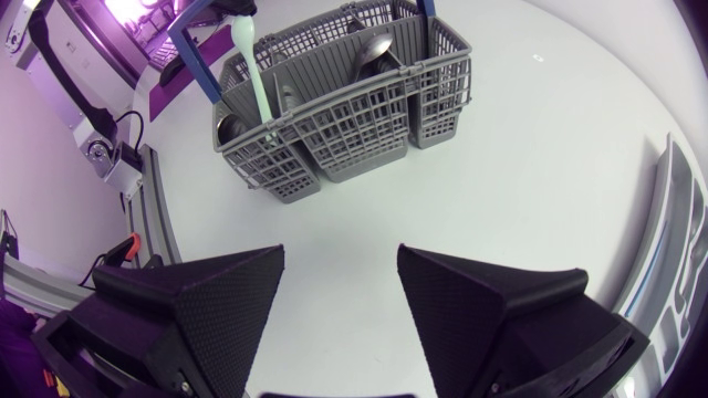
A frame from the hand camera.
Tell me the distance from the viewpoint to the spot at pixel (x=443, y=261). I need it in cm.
7.6 centimeters.

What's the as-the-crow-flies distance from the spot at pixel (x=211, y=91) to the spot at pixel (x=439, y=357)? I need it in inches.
10.0 inches.

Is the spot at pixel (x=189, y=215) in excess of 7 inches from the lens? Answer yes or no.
Yes.

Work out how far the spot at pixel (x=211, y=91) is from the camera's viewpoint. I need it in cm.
20.2 centimeters.

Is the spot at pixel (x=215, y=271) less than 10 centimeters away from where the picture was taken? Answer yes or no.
Yes.

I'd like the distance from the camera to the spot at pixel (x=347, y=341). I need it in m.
0.198 meters.

